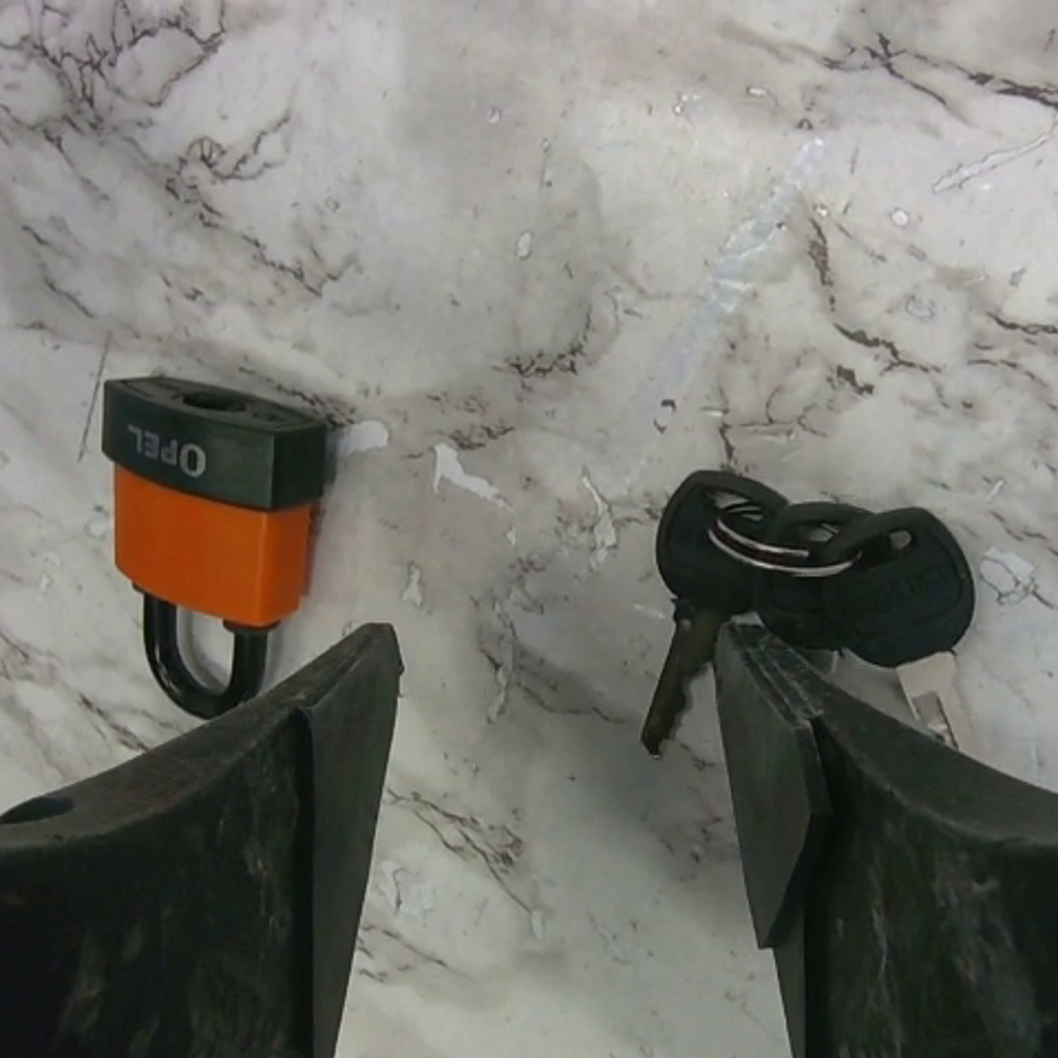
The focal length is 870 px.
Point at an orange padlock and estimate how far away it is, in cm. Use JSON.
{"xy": [221, 469], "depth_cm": 16.1}
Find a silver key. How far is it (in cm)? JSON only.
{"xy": [696, 628], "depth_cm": 15.2}
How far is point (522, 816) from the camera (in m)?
0.17
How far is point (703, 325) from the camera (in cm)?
14.8
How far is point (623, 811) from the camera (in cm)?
16.6
